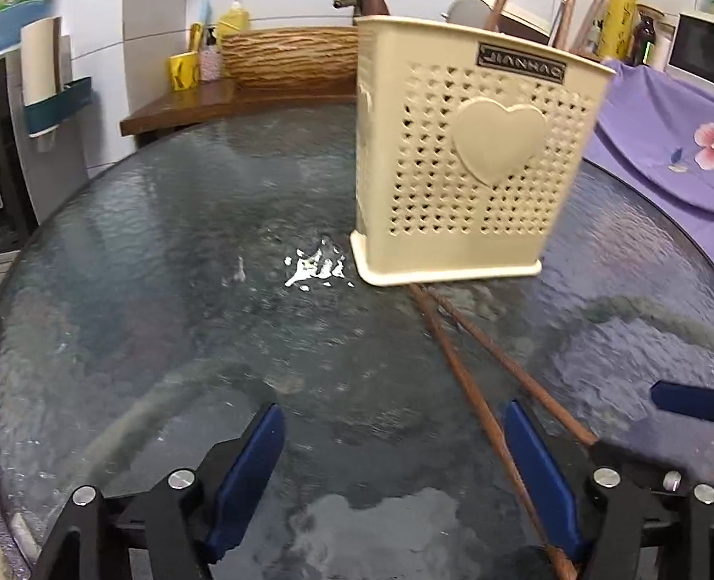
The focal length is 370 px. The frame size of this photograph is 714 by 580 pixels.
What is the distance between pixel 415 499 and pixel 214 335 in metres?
0.14

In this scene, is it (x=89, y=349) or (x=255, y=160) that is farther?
(x=255, y=160)

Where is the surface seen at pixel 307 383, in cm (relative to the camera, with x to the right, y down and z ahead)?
(-2.5, 4.6, 17.8)

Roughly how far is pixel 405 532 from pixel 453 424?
0.06 meters

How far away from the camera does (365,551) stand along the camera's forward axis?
4.58 inches

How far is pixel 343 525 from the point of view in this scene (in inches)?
4.90

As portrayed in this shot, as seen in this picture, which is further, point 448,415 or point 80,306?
point 80,306

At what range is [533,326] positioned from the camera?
0.690ft

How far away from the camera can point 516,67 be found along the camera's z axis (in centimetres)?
14.5

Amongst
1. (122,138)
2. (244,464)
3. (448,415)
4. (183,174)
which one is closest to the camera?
(244,464)

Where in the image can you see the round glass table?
(112, 275)

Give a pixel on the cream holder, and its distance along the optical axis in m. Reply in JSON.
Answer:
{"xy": [470, 165], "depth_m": 0.182}

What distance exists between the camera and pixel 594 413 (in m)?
0.16

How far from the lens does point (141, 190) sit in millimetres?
347

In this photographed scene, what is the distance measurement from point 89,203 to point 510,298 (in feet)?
1.42

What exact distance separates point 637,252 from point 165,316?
1.345 ft

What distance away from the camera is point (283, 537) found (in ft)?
0.39

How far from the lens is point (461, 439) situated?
15.4 centimetres

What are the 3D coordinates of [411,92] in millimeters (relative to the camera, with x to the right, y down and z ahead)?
(23, -92, 154)
